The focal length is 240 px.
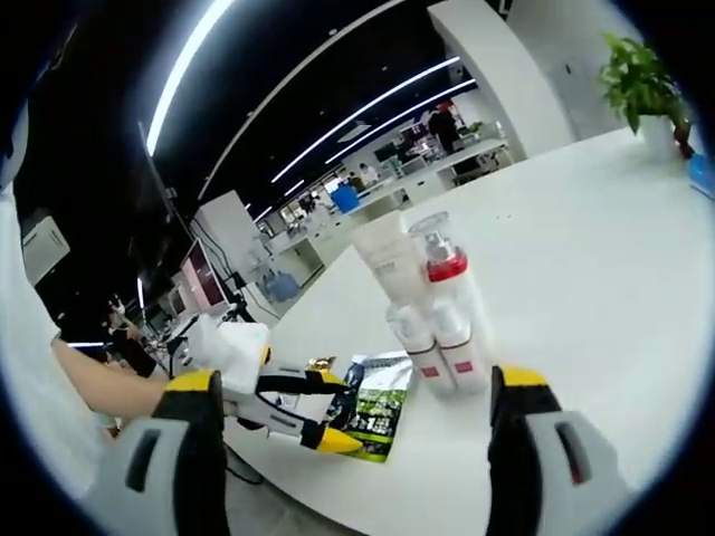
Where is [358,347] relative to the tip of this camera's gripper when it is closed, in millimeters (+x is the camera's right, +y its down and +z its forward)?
(-7, 81, 252)

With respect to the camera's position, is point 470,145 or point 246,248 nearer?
point 470,145

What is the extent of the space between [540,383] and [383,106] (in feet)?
18.342

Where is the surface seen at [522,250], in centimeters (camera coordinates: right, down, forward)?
(29.1, -2.8, 33.4)

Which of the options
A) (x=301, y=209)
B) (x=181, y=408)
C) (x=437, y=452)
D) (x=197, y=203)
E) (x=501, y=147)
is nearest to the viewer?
(x=181, y=408)

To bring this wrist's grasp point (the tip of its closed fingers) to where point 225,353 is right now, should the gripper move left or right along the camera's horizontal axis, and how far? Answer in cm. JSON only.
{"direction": "left", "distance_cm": 12.1}

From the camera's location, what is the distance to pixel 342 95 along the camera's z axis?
3.221 m

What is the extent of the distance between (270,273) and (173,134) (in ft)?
8.704

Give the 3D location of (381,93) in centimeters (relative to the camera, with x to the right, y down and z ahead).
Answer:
(50.2, -333.7, 358.4)

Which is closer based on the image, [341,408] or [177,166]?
[341,408]

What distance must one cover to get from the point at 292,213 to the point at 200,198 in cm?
210.4

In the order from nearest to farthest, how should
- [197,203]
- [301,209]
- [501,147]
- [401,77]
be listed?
[501,147] < [401,77] < [197,203] < [301,209]

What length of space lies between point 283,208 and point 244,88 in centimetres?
331.1

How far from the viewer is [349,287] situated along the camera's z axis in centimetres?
65.5

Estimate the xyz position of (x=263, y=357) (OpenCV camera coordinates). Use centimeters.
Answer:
(-8.5, 8.4, 19.4)

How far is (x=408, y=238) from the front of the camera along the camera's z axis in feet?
0.675

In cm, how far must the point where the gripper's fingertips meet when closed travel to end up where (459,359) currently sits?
9.0

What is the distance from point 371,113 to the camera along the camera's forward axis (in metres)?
4.419

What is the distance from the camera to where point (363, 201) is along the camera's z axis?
118.49 inches

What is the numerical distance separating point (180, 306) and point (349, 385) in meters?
1.629

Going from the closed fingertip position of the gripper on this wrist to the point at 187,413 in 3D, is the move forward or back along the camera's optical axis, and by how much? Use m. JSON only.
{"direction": "back", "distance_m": 0.070}

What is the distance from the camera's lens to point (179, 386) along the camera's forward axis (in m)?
0.072

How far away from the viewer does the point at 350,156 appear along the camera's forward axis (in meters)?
5.086

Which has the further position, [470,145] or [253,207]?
[253,207]

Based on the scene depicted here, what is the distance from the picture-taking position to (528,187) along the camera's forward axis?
532 millimetres

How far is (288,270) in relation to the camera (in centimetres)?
371.9

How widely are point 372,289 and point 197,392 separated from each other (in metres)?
0.495
